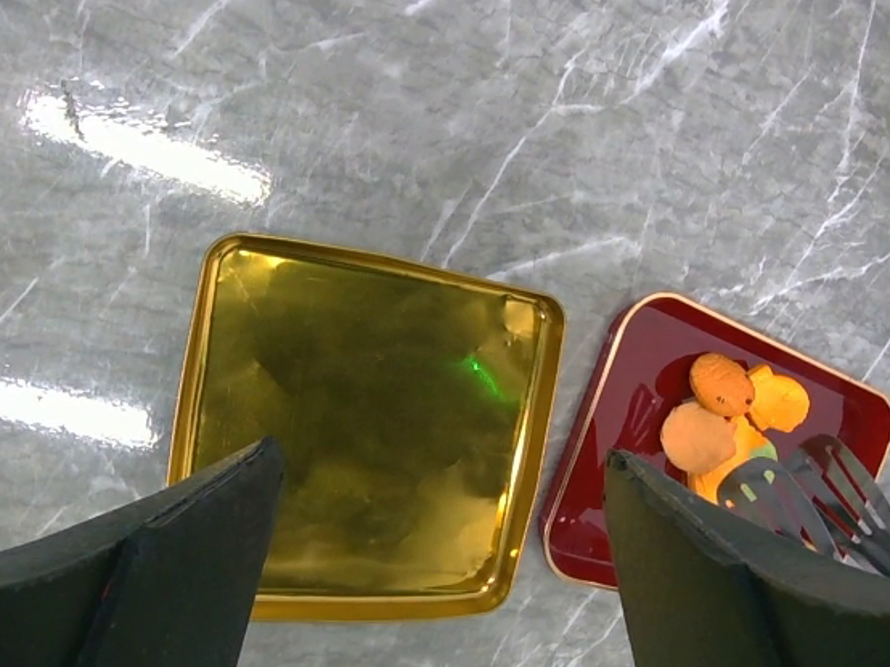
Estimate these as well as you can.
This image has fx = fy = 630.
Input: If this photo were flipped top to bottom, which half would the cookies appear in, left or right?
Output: right
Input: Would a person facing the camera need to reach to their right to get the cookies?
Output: no
